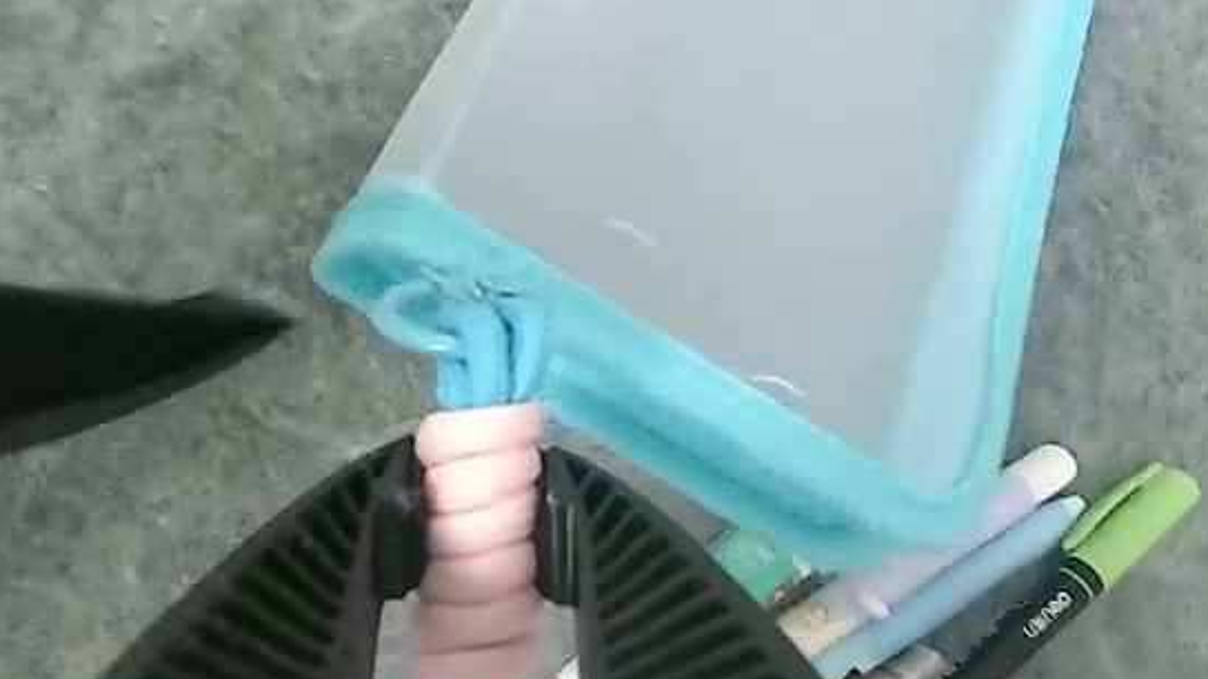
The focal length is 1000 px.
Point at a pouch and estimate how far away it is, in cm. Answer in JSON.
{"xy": [769, 120], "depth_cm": 26.5}
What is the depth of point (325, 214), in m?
0.253
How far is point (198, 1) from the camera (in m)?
0.255
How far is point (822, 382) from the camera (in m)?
0.256
